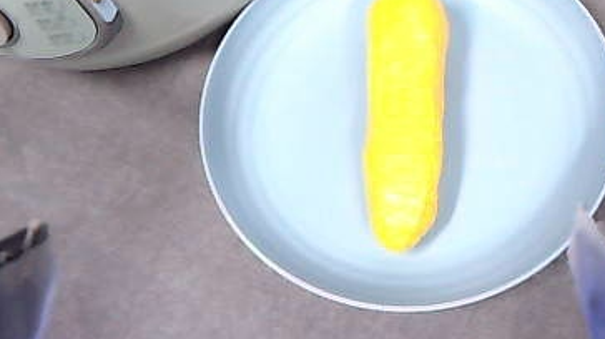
- Is the claim 'the plate seen at column 532, row 122 is not on the left side of the photo' correct?
A: yes B: no
- A
- To place a caption next to the yellow corn outside the gap between the yellow corn and the gripper, should it sit to the left or right of the yellow corn?
A: right B: left
- A
